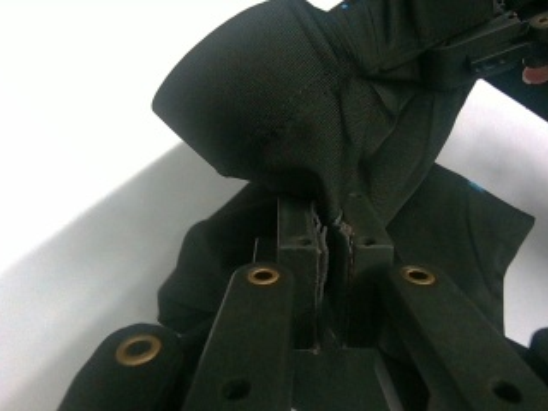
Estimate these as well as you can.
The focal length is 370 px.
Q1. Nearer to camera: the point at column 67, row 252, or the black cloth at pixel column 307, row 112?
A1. That's the black cloth at pixel column 307, row 112.

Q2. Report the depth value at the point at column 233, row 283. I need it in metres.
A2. It's 0.071 m away.

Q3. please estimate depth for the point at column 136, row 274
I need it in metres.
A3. Close to 0.174 m.

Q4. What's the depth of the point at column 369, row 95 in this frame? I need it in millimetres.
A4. Depth: 133 mm.

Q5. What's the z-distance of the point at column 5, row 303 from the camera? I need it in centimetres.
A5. About 15.6 cm from the camera.

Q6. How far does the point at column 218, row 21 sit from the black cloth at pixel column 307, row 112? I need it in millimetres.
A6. It's about 245 mm.

